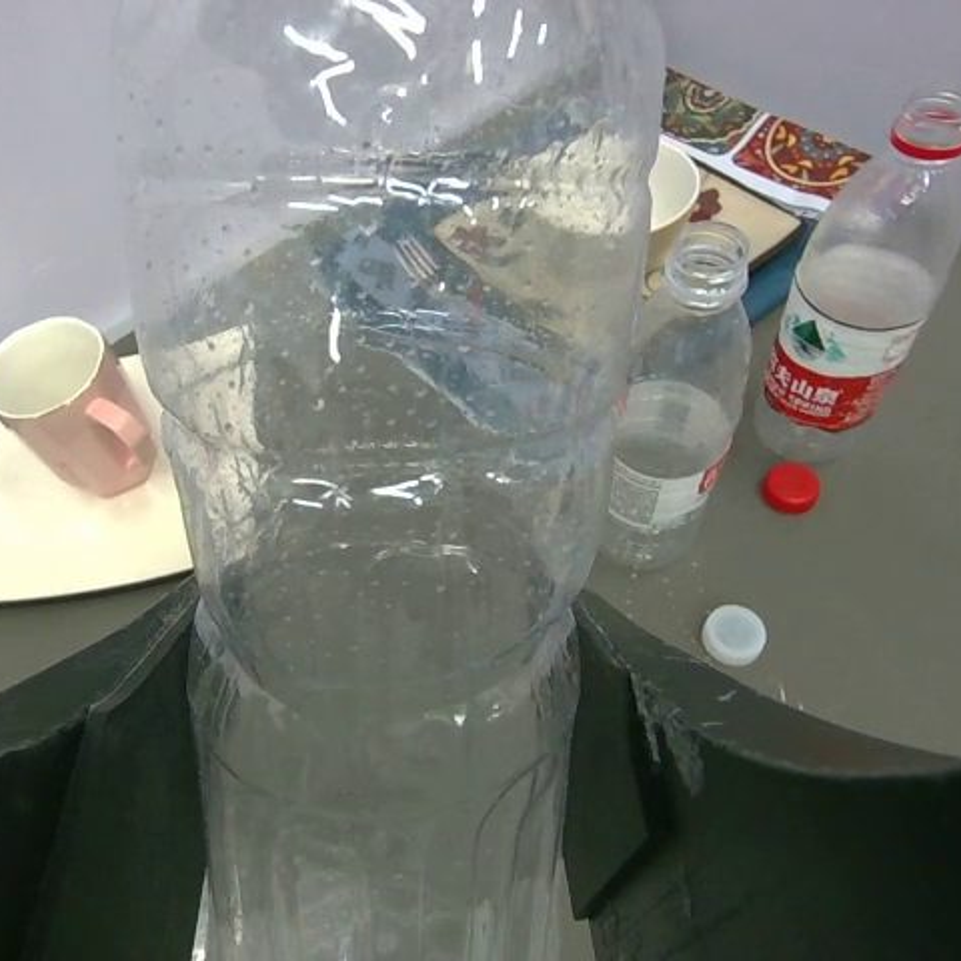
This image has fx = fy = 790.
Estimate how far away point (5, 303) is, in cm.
63.1
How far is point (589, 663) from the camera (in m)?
0.10
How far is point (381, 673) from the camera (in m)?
0.09
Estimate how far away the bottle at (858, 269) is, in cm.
37.8
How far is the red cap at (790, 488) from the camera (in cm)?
44.9
